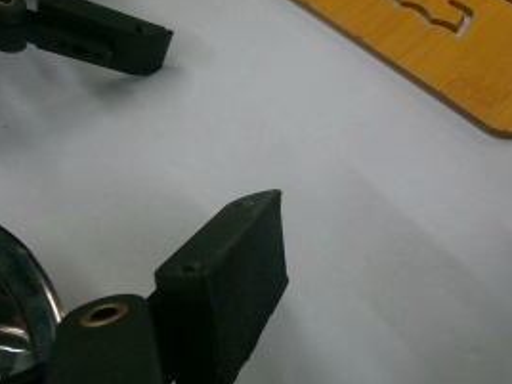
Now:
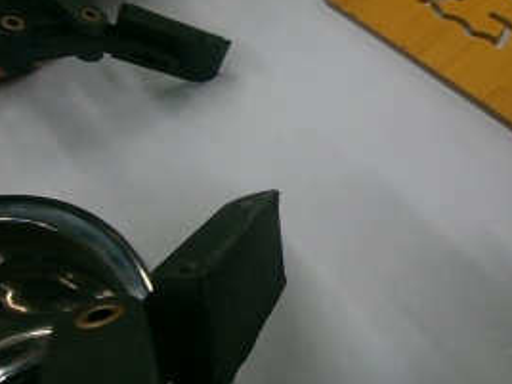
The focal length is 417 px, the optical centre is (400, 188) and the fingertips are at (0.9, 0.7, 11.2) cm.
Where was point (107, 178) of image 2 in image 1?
[38, 181]
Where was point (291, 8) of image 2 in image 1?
out of view
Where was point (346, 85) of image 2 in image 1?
[298, 76]
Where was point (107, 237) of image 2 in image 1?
[15, 253]
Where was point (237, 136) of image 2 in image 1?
[182, 133]
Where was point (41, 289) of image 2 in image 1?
out of view
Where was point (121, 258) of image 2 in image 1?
[30, 277]
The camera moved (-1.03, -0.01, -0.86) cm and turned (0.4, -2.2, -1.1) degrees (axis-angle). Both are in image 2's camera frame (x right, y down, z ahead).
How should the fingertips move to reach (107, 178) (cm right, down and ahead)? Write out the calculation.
Match in image 1: (38, 181)
Lens distortion: small
Without the rotation = (38, 181) rotated by (-0.4, 2.2, 1.1) degrees = (65, 178)
Shift in x = 65 - 107 = -42 px
Pixels from centre = 65 - 400 = -335 px
Depth = (focal length * move right - pixels from centre * move ahead) / shift = (417 * (-1.03) - (-335) * (-0.86)) / (-42) = (-429.51 - 288.1) / (-42) = -717.61 / (-42) = 17.1 cm
Right of the camera = (x - centre x) * depth / focal length = (107 - 400) * 17.1 / 417 = -12.0 cm
Down from the camera = (y - centre y) * depth / focal length = (178 - 188) * 17.1 / 417 = -0.4 cm
From the fingertips = (right, down, depth) - fingertips = (-12.0, -0.4, 17.1) - (0.9, 0.7, 11.2) = (-12.9, -1.1, 5.9) cm
Between the fingers? no
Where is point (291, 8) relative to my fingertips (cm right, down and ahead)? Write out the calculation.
Match in image 1: out of view, so can't triangulate
Depth by eye ~ 20.1 cm
Right of the camera = (x - centre x) * depth / focal length = (291 - 400) * 20.1 / 417 = -5.3 cm
Down from the camera = (y - centre y) * depth / focal length = (8 - 188) * 20.1 / 417 = -8.7 cm
From the fingertips = (right, down, depth) - fingertips = (-5.3, -8.7, 20.1) - (0.9, 0.7, 11.2) = (-6.2, -9.4, 8.9) cm
Between the fingers? no
